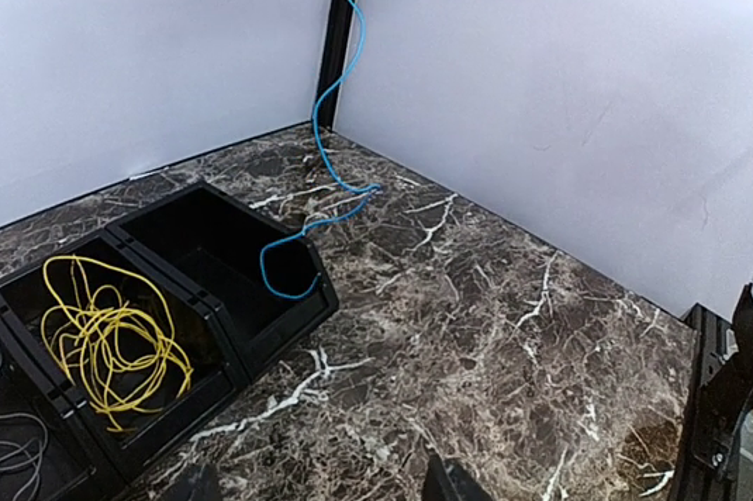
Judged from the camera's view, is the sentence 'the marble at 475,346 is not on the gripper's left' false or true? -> true
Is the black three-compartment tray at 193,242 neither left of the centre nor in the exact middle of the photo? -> no
